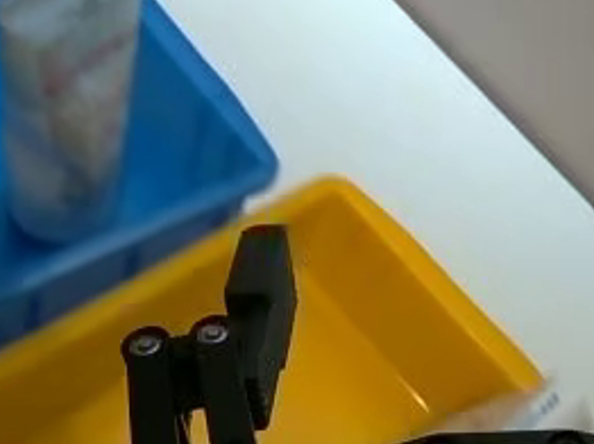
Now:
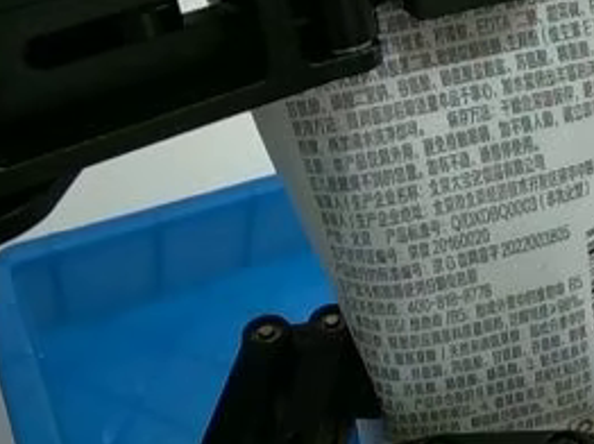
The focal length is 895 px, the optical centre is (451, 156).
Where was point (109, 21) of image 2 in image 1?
moved
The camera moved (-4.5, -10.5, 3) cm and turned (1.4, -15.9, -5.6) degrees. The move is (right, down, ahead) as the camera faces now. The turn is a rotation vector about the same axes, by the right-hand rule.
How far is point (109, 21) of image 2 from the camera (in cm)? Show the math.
Match in image 1: it moved, so can't triangulate
Depth ≈ 8.3 cm
